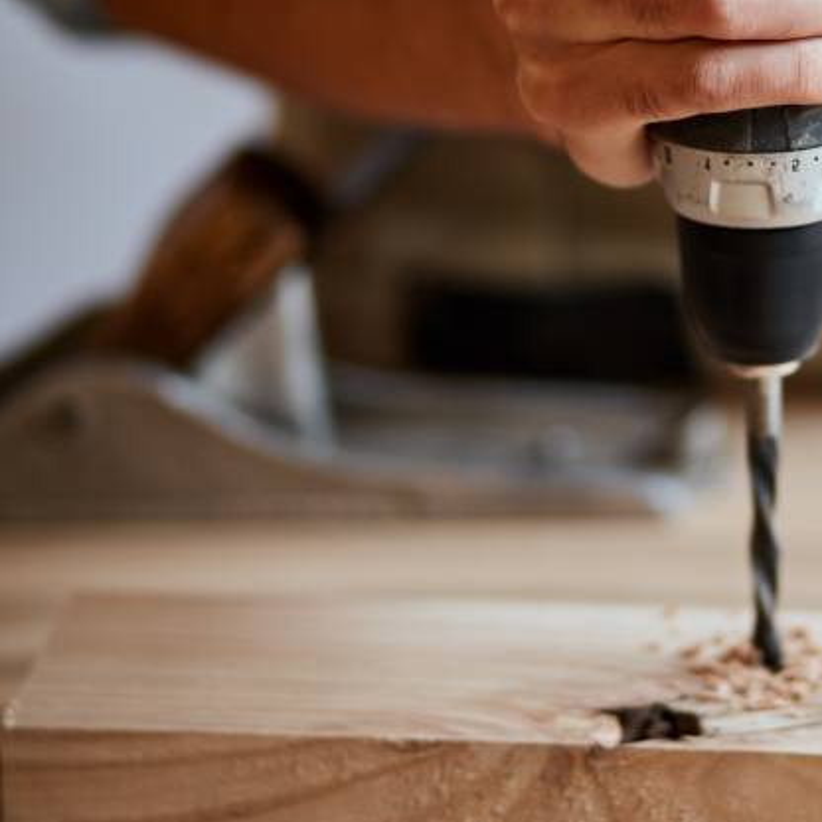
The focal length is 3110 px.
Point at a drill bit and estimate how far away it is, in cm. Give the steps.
Location: (763, 510)
Edge pixels: (761, 374), (773, 672)
Size in pixels = sqrt((773 - 761)^2 + (672 - 374)^2) = 298 px
Actual size: about 6.6 cm
Depth = focal length * actual size / size in pixels = 3110 * 6.6 / 298 = 68.9 cm
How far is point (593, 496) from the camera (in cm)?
85.9
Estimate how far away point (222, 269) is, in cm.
89.7
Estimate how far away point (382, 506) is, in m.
0.868
